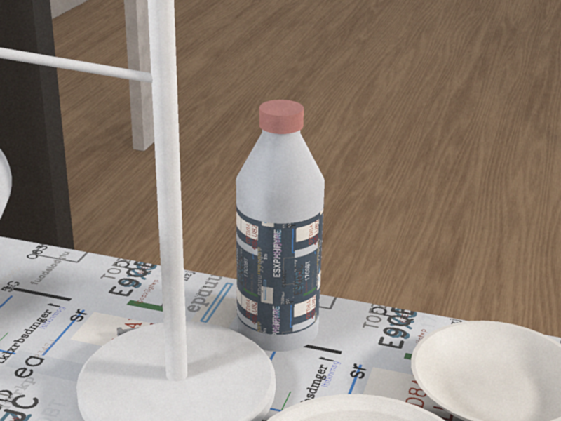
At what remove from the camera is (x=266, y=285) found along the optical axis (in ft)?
2.209

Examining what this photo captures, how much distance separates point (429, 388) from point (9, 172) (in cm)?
31.1

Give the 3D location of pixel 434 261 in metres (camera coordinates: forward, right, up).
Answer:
(2.011, 0.327, -0.108)

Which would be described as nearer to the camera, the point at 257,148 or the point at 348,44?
the point at 257,148

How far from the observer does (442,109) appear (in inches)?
109.99

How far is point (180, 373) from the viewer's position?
25.22 inches

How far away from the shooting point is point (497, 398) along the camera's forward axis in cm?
64.7

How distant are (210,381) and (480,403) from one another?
184 millimetres

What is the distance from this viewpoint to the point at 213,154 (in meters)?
2.486

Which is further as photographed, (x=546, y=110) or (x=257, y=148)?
(x=546, y=110)

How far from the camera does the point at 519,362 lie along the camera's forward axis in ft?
2.236

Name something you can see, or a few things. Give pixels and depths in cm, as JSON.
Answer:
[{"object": "bowl", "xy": [490, 372], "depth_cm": 67.3}]

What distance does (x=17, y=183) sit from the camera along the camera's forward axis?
5.919ft

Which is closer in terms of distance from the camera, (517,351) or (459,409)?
(459,409)

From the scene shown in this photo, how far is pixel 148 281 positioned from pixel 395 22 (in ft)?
9.733

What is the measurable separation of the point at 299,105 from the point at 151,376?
0.211 m

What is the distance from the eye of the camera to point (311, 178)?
65.0 cm

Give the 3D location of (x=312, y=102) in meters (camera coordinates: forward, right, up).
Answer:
(2.828, 0.095, 0.321)
